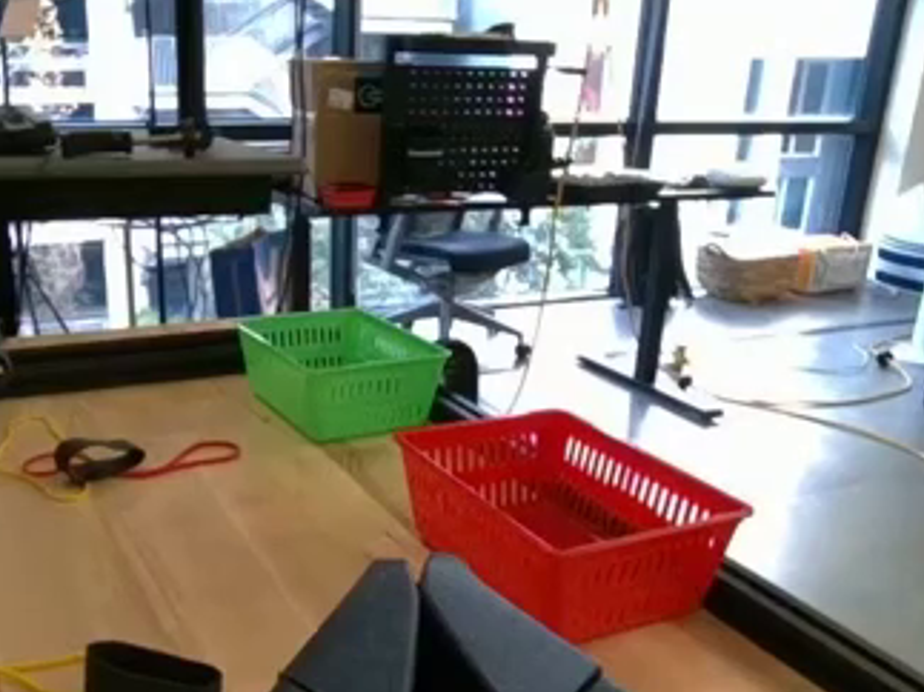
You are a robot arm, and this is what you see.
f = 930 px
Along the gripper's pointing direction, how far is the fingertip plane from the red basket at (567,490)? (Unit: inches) 15.3
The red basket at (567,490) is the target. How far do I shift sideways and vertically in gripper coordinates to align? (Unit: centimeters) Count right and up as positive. (12.0, -15.7)
